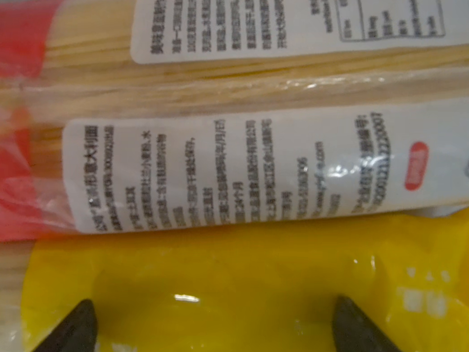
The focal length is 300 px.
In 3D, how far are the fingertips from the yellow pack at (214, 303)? 6 millimetres
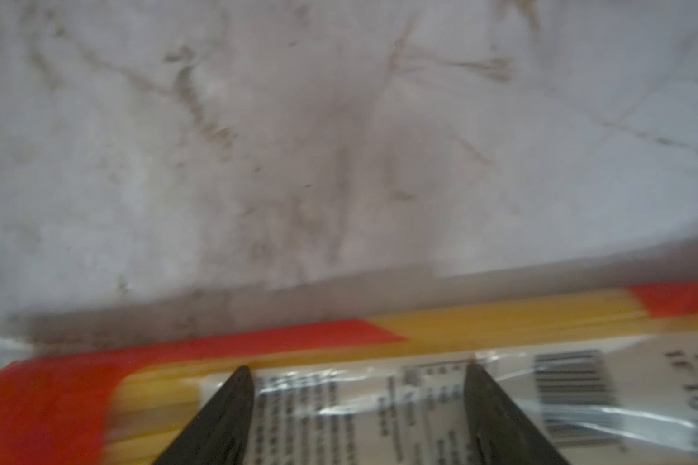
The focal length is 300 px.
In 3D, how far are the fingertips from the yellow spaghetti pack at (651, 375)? 84 millimetres
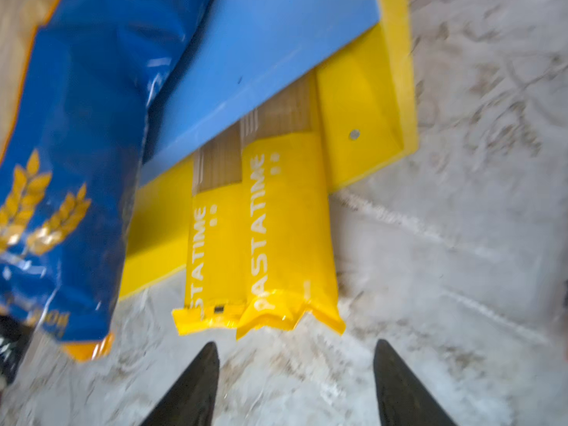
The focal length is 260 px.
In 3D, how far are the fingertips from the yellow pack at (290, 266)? 101 millimetres
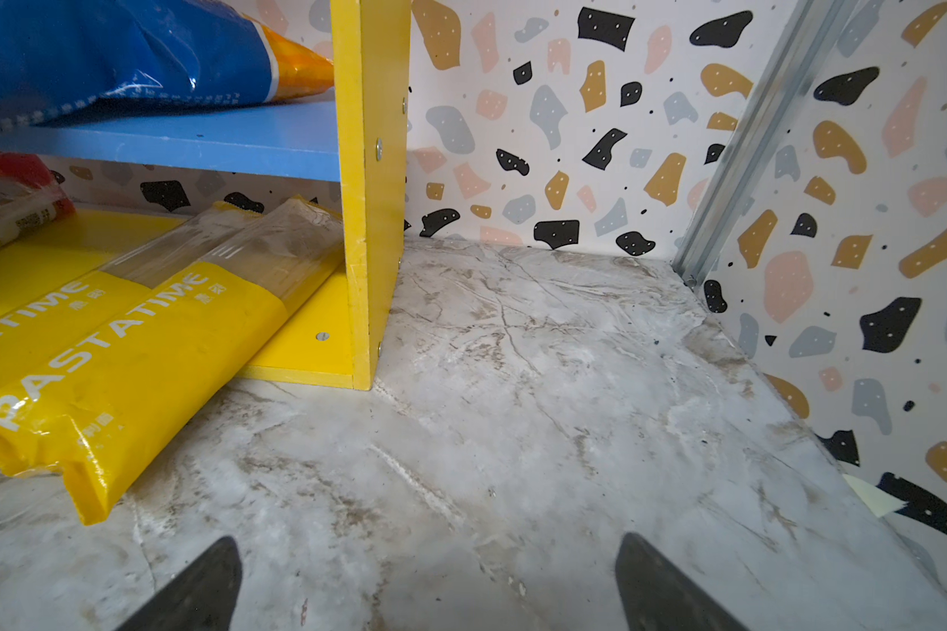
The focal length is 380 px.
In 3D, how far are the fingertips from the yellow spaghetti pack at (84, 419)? 178 millimetres
